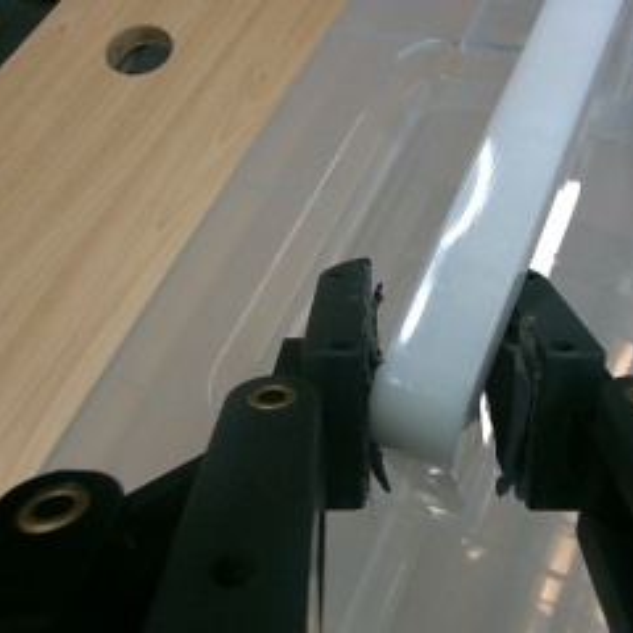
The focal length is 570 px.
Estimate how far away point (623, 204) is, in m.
0.37
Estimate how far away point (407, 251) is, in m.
0.36
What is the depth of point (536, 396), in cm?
8.4
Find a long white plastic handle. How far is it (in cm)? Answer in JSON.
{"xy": [515, 199], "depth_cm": 10.1}
